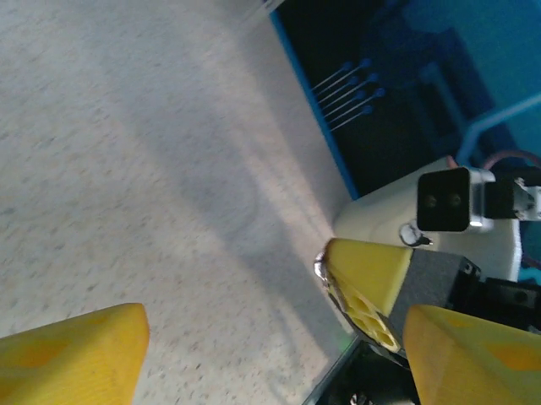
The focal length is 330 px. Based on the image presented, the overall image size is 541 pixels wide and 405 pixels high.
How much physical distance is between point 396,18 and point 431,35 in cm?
8.0

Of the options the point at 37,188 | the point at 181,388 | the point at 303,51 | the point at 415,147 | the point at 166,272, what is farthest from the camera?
the point at 303,51

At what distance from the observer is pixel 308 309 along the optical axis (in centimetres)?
42.5

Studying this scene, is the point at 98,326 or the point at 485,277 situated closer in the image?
the point at 98,326

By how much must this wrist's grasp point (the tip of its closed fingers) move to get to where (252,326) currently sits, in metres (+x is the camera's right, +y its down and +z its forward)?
(-0.020, 0.095, 0.248)

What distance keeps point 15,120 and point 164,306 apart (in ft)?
0.602

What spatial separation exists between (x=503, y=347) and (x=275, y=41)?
753mm

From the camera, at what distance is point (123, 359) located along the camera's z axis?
80mm

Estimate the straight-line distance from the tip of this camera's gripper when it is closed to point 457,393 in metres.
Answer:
0.046

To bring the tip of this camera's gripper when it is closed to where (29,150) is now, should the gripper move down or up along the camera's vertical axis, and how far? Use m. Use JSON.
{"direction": "up", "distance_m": 0.073}

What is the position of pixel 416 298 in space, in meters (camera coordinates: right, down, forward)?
(0.069, 0.045, 0.154)

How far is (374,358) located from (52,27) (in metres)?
0.507

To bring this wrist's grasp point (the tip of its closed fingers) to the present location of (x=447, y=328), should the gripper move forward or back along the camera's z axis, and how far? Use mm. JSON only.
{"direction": "back", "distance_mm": 19}

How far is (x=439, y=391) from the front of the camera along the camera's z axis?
7.5 cm

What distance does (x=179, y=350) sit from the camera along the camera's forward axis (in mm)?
270

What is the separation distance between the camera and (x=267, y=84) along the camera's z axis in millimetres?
595

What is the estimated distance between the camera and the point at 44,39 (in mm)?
288

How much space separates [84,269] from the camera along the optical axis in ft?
0.786

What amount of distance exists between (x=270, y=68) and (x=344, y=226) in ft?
1.101

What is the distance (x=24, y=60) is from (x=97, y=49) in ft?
0.256

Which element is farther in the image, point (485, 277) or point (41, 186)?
point (41, 186)

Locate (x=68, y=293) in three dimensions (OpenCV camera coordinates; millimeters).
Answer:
(-140, 63, 226)

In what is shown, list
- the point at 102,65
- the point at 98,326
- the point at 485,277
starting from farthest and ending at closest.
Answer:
the point at 102,65
the point at 485,277
the point at 98,326

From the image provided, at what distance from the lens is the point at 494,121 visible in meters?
0.592

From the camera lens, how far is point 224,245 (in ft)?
1.169

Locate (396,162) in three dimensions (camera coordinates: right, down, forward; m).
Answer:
(0.268, -0.084, 0.695)

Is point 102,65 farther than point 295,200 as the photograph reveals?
No
